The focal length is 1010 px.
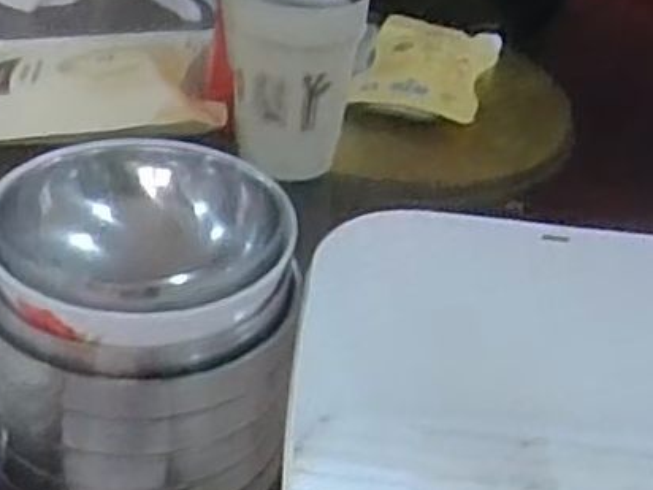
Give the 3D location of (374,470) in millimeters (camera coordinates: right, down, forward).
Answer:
(23, 112, 508)

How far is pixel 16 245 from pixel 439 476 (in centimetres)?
24.6

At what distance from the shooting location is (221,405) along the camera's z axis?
1.376 feet

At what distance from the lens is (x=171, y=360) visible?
0.406 meters

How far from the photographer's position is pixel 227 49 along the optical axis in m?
0.719

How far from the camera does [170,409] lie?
411mm

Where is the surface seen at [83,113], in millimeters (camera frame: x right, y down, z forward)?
(-174, -94, 709)

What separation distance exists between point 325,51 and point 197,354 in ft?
1.063

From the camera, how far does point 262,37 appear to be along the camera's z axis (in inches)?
25.90

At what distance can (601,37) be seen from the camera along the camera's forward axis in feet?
4.961

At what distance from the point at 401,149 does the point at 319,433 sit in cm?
31.3

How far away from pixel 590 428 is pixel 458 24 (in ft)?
1.654

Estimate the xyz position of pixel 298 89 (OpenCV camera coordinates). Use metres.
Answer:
(-0.019, -0.102, 0.667)

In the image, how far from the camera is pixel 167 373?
16.06 inches

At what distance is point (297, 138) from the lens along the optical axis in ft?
2.253

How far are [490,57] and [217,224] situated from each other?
0.538 m

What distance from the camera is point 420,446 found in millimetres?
533

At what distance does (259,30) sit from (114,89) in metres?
0.129

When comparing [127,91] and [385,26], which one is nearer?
[127,91]
